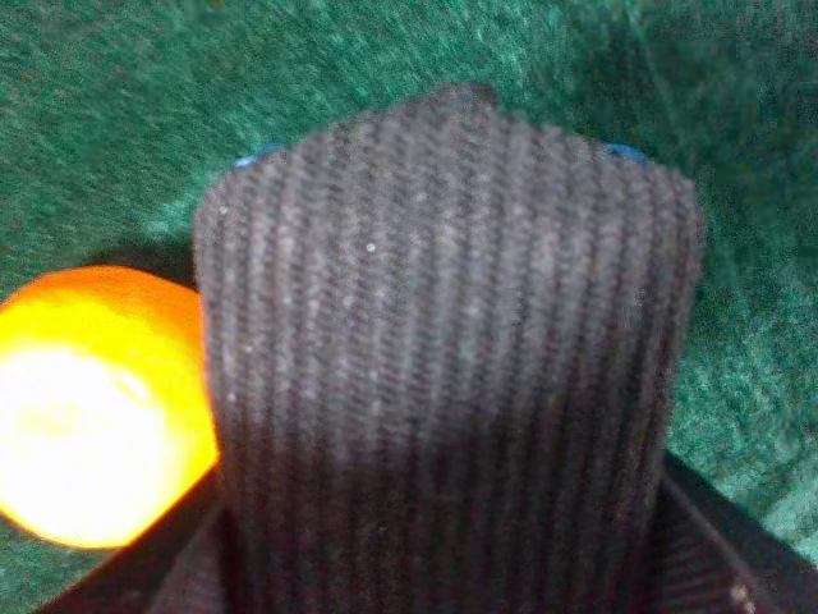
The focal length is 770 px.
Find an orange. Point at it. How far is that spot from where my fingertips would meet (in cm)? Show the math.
Where the fingertips would meet: at (437, 500), depth: about 12.4 cm
Orange: at (106, 422), depth: about 18.7 cm
Forward = object depth - fingertip depth = 18.7 - 12.4 = 6.3 cm
Right of the fingertips: about -7.7 cm
Down from the fingertips: about -0.4 cm
Straight-line distance = sqrt(forward^2 + right^2 + down^2) = sqrt(6.3^2 + (-7.7)^2 + (-0.4)^2) = 10.0 cm
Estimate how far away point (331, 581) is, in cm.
9.2
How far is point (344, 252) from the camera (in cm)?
7.8
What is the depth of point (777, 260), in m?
0.26
